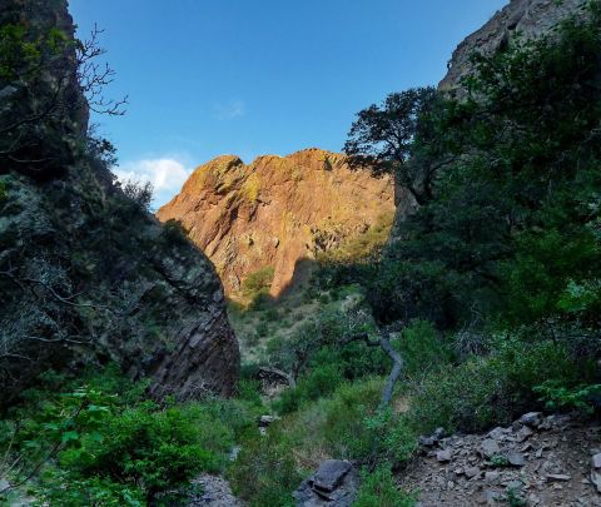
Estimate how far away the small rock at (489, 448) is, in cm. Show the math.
Edge pixels: (478, 452), (498, 442)
Actual span: about 25.6 cm
Apparent span = sqrt((498 - 478)^2 + (452 - 442)^2) = 22 px
Focal length: about 450 px
Distance = focal length * actual span / apparent span = 450 * 25.6 / 22 = 523.6 cm
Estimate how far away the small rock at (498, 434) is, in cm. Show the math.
Edge pixels: (488, 432), (507, 432)
Actual span: about 23.4 cm
Apparent span = 507 - 488 = 19 px
Distance = focal length * actual span / apparent span = 450 * 23.4 / 19 = 554.2 cm
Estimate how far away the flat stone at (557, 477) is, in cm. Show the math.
Edge pixels: (545, 477), (571, 478)
Actual span: about 25.1 cm
Apparent span = sqrt((571 - 545)^2 + (478 - 477)^2) = 26 px
Distance = focal length * actual span / apparent span = 450 * 25.1 / 26 = 434.4 cm
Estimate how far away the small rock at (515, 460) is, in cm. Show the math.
Edge pixels: (506, 459), (525, 459)
Actual span: about 19.8 cm
Apparent span = 525 - 506 = 19 px
Distance = focal length * actual span / apparent span = 450 * 19.8 / 19 = 468.9 cm
